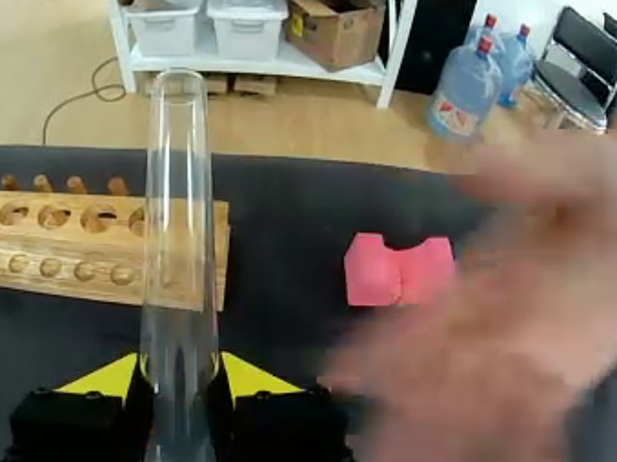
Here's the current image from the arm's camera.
> Find the distance between the surface at (119, 99) and the camera.
a. 244cm
b. 55cm
c. 90cm
d. 148cm
d.
> Find the distance between the surface at (181, 20) and the camera.
a. 73cm
b. 43cm
c. 126cm
d. 217cm
c.
> Find the distance between the wooden rack at (70, 246) and the camera.
a. 11cm
b. 19cm
c. 31cm
d. 7cm
b.
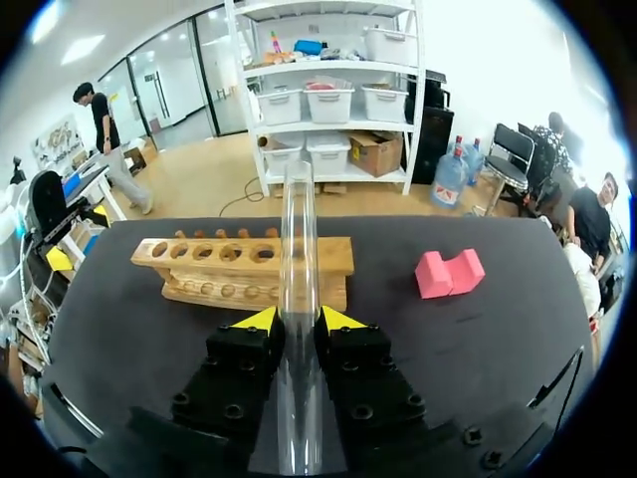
> Find the distance between the pink block at (445, 275) and the camera.
a. 38cm
b. 19cm
b.
> Find the distance between the surface at (342, 56) and the camera.
a. 95cm
b. 205cm
a.
> Find the distance between the surface at (448, 272) and the camera.
a. 20cm
b. 4cm
c. 2cm
d. 9cm
a.
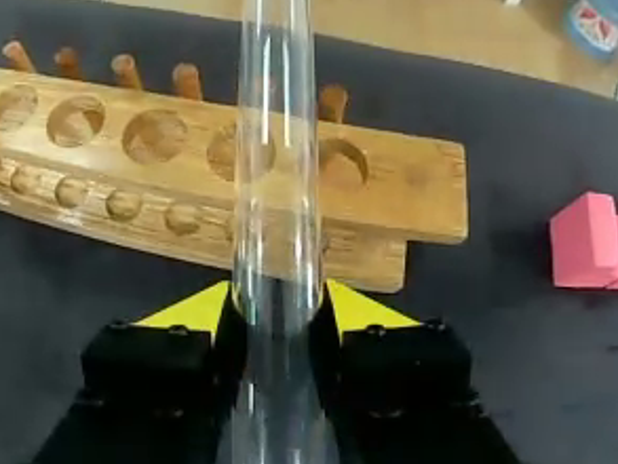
> Find the distance between the surface at (446, 275) and the camera.
a. 39cm
b. 22cm
b.
> Find the distance between the pink block at (614, 241) and the camera.
a. 19cm
b. 35cm
c. 111cm
d. 62cm
a.
> Find the distance between the surface at (159, 355) and the camera.
a. 4cm
b. 6cm
c. 8cm
d. 11cm
c.
